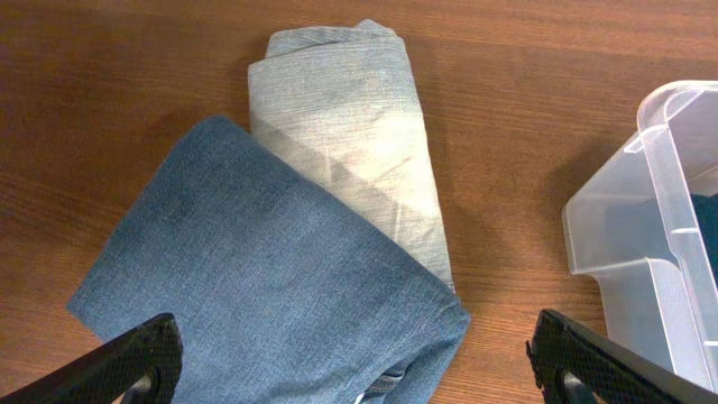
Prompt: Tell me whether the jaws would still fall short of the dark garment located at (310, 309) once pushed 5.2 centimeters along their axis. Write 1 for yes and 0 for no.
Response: 1

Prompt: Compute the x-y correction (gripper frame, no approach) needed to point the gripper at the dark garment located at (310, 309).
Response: Shift 3.0 centimeters to the left and 8.3 centimeters down.

